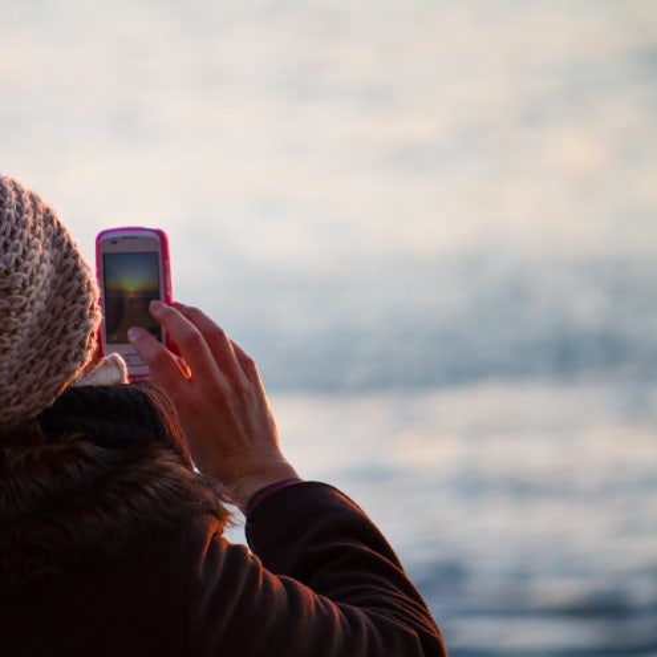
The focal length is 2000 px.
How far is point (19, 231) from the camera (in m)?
1.313
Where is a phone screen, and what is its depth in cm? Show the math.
Location: (130, 293)
Edge pixels: (124, 343), (134, 252)
Span in pixels = √((134 - 124)² + (343 - 252)²) = 92 px
Actual span ≈ 7.8 cm
Distance from the camera = focal length · actual span / span in pixels = 2000 · 7.8 / 92 = 169.6 cm
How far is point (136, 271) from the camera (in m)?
1.730
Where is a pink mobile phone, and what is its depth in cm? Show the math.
Location: (132, 288)
Edge pixels: (130, 378), (134, 227)
Span in pixels = √((134 - 130)² + (378 - 227)²) = 151 px
Actual span ≈ 13.1 cm
Distance from the camera = focal length · actual span / span in pixels = 2000 · 13.1 / 151 = 173.5 cm
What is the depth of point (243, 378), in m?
1.512
